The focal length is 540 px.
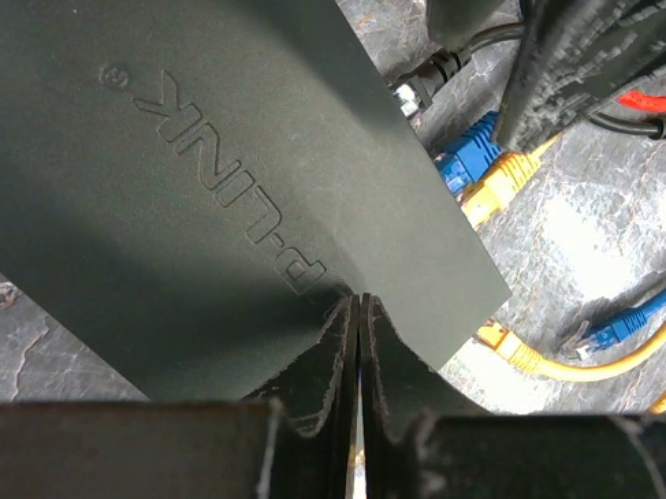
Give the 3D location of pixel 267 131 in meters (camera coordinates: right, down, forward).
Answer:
(-0.016, -0.029, 0.133)

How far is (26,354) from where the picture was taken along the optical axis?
14.6 cm

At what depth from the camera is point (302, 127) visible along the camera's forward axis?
137 millimetres

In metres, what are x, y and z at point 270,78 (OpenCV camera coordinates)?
(-0.015, -0.042, 0.131)

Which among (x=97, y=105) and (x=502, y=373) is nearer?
(x=97, y=105)

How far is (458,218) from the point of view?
16.2 cm

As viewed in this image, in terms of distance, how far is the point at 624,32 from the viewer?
0.291 ft

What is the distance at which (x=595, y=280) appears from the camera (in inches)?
9.08

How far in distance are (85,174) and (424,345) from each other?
106mm

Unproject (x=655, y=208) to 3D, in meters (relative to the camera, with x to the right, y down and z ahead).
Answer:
(0.149, -0.019, 0.237)

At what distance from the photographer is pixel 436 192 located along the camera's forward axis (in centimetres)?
15.7

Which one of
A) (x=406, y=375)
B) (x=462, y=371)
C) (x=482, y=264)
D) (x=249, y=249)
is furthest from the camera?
(x=462, y=371)

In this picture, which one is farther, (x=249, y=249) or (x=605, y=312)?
(x=605, y=312)

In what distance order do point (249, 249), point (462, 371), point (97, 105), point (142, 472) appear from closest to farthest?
point (142, 472)
point (97, 105)
point (249, 249)
point (462, 371)

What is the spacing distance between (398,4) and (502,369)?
0.146 m

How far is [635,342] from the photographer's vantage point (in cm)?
25.2

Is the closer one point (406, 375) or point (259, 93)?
point (406, 375)

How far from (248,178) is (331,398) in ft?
0.225

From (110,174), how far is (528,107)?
0.296 ft

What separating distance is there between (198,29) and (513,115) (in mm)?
72

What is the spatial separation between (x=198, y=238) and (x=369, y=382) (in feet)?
0.201

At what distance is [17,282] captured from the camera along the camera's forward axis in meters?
0.119

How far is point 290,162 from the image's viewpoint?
13.7 centimetres
